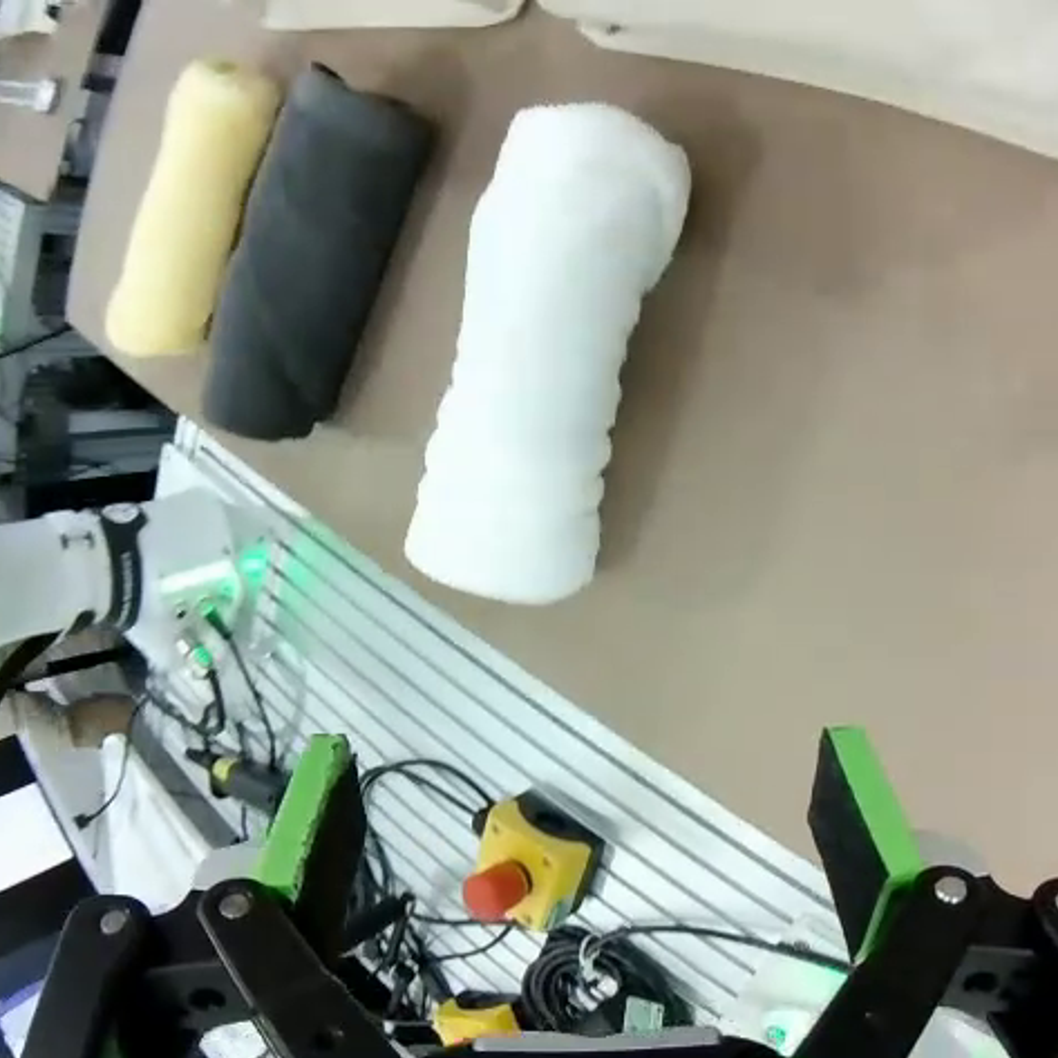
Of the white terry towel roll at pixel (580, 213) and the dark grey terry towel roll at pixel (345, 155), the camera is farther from the dark grey terry towel roll.
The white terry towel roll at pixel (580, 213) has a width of 0.068 m.
